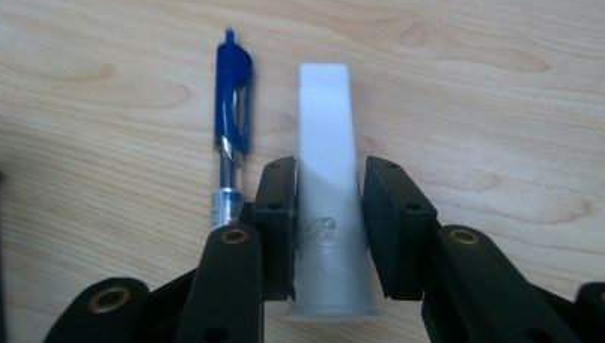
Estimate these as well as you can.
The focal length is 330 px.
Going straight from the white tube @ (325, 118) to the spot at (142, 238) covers 8.6 cm.
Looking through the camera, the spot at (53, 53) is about 15.5 cm away.
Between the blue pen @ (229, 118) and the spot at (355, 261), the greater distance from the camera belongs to the blue pen @ (229, 118).
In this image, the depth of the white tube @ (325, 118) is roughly 11.0 cm.
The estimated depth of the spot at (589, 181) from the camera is 12.7 cm.
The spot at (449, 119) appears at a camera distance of 13.7 cm.
